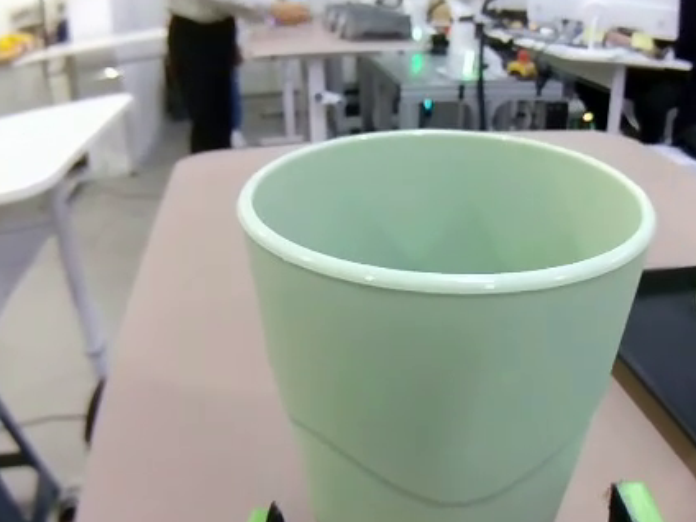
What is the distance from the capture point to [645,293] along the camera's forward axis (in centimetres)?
37.1

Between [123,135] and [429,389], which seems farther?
[123,135]

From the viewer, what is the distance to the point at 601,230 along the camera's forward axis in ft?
0.43

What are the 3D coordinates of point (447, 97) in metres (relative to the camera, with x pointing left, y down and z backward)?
(-0.331, -0.564, -1.985)

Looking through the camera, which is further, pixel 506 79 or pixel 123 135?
pixel 123 135

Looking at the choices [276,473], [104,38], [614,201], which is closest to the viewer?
[614,201]

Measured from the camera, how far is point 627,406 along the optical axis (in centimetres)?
28.1

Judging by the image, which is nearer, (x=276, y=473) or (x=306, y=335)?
(x=306, y=335)

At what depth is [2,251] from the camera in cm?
259.7

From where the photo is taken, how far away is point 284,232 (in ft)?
0.45

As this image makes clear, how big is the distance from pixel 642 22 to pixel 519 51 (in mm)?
485

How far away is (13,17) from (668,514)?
4.98 metres

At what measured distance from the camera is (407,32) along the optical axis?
6.437 ft

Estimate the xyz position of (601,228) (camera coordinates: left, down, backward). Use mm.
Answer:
(-59, -8, -130)

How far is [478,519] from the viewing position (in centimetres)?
11.6

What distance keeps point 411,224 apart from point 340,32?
204.8cm

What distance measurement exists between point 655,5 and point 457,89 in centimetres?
79.5

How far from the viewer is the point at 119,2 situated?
10.342 ft

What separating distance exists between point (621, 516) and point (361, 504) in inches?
2.26

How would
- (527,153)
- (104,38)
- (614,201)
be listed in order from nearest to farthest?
(614,201) < (527,153) < (104,38)

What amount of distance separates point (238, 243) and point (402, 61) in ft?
6.58

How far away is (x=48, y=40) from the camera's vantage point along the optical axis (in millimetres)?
3274

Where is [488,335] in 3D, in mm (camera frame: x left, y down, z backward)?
(-21, 11, -87)
